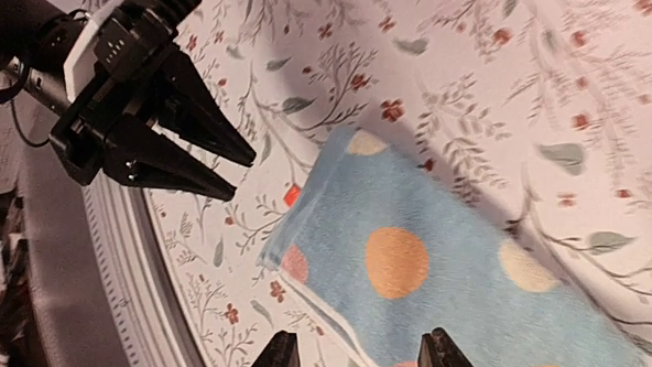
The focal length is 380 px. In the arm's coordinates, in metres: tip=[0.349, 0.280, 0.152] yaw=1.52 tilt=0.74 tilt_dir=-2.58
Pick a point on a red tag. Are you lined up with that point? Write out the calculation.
Red tag: at (294, 190)
Where the gripper would land if it went straight down: (465, 266)
Gap right in the image ≈ -0.130 m
Gap up in the image ≈ 0.052 m
Image right, in the arm's axes = (cos(yaw), sin(yaw)) = (cos(1.52), sin(1.52)) = (0.051, 0.999)
Image up, in the arm's axes = (-sin(yaw), cos(yaw)) = (-0.999, 0.051)
Move = gap right × image right + gap up × image up = -0.130 × (0.051, 0.999) + 0.052 × (-0.999, 0.051) = (-0.059, -0.127) m
New position = tip + move = (0.349, 0.280) + (-0.059, -0.127) = (0.290, 0.153) m
Length of the move = √((-0.059)² + (-0.127)²) = 0.140 m
Lined up (within 0.02 m)? 0.140 ≥ 0.02, so no
